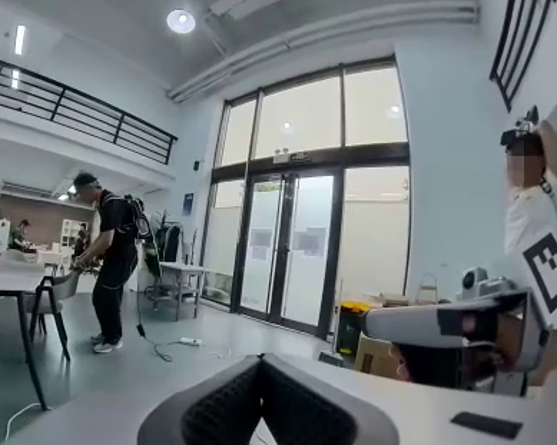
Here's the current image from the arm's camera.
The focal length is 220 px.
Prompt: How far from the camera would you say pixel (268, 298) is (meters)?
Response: 3.09 meters

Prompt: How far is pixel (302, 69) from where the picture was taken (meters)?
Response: 3.50 meters

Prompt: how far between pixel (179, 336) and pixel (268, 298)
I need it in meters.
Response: 1.45 meters

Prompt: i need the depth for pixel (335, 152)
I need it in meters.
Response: 3.02 meters

